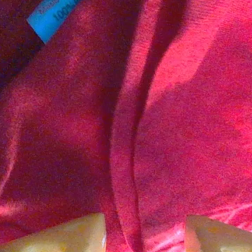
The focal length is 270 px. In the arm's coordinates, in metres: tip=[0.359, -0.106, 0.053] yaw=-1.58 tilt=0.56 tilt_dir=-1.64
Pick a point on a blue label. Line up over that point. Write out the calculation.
Blue label: pixel (58, 4)
Going straight down, the gripper lands at: (115, 191)
Gap right in the image: about -0.012 m
Gap up in the image: about 0.069 m
Image right, in the arm's axes = (cos(yaw), sin(yaw)) = (cos(-1.58), sin(-1.58)) = (-0.009, -1.000)
Image up, in the arm's axes = (-sin(yaw), cos(yaw)) = (1.000, -0.009)
Move = gap right * image right + gap up * image up = -0.012 * (-0.009, -1.000) + 0.069 * (1.000, -0.009) = (0.069, 0.011) m
Target = tip + move = (0.359, -0.106) + (0.069, 0.011) = (0.428, -0.095) m
Distance to move = sqrt(0.069^2 + 0.011^2) = 0.070 m
Lined up before the move (within 0.02 m)? 0.070 >= 0.02, so no
